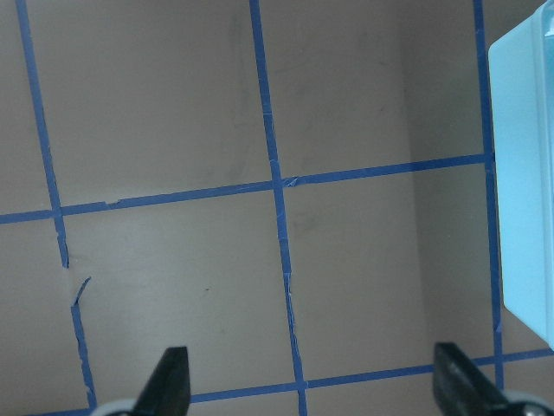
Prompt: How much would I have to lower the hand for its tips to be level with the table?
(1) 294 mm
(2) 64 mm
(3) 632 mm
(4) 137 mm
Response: (1)

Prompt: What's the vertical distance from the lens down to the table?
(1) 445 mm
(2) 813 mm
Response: (1)

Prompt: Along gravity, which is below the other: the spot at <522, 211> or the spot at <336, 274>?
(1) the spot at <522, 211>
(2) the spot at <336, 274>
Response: (2)

